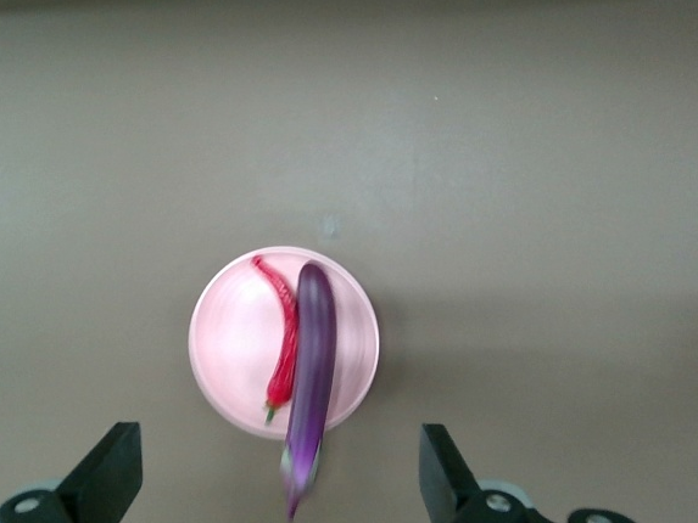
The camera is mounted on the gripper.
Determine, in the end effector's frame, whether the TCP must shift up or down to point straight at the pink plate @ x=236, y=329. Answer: Down
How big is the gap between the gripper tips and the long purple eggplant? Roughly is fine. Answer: 29 cm
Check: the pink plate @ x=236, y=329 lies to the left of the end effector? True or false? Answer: True
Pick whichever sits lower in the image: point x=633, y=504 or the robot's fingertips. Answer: Point x=633, y=504
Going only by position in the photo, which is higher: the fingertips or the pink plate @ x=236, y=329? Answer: The pink plate @ x=236, y=329
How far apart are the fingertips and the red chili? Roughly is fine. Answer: 33 cm
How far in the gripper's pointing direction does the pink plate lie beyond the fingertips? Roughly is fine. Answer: 34 cm
